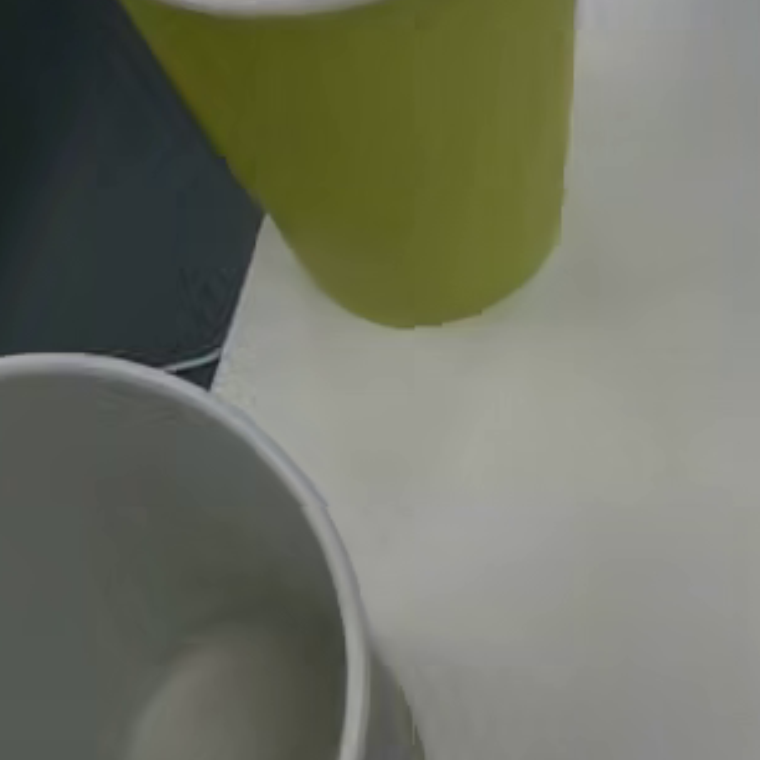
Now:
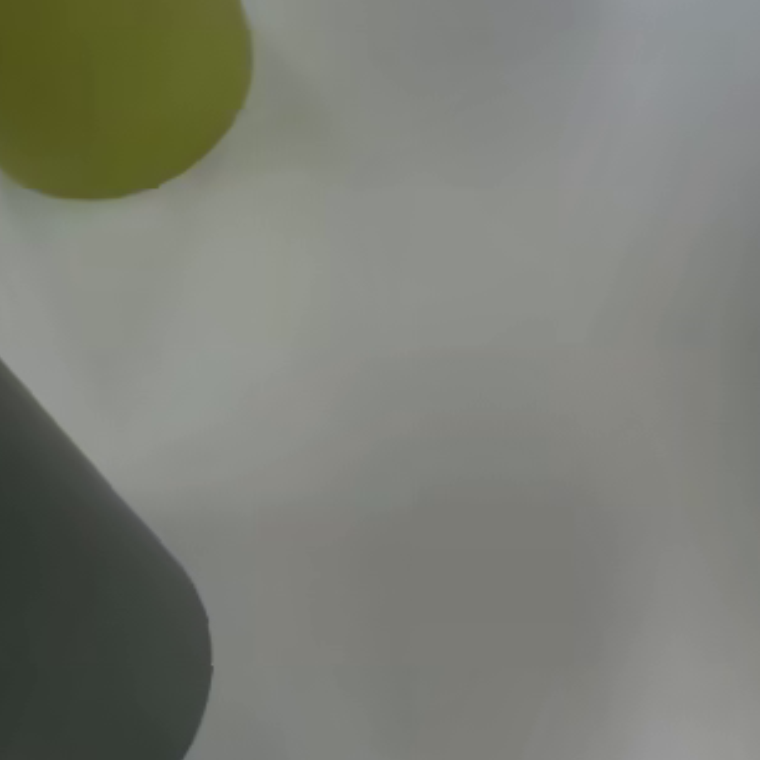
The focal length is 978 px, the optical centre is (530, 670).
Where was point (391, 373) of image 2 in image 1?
[635, 560]
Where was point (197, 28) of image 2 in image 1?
[530, 208]
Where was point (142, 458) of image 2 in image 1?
[395, 588]
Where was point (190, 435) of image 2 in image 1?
[441, 577]
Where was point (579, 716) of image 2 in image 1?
out of view
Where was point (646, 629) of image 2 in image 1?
out of view
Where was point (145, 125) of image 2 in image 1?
[459, 281]
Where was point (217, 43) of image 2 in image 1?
[540, 215]
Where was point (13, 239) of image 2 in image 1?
[310, 346]
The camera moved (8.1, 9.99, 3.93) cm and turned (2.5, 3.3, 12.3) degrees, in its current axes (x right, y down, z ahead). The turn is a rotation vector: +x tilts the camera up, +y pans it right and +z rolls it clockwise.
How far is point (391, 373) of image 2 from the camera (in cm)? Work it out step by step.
In image 1: (635, 560)
Lens distortion: small
Without the rotation = (635, 560) rotated by (-2.5, -3.3, -12.3) degrees = (557, 589)
Shift in y = 589 - 373 = 216 px
Pixels from centre = 589 - 670 = -81 px
Depth = (focal length · move down - pixels from centre · move ahead) / shift = (978 · 9.99 - (-81) · 3.93) / 216 = (9770.22 - (-318.33)) / 216 = 10088.55 / 216 = 46.7 cm
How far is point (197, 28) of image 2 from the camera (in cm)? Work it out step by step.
In image 1: (530, 208)
Lens distortion: too large to triangulate
Depth ≈ 45.3 cm
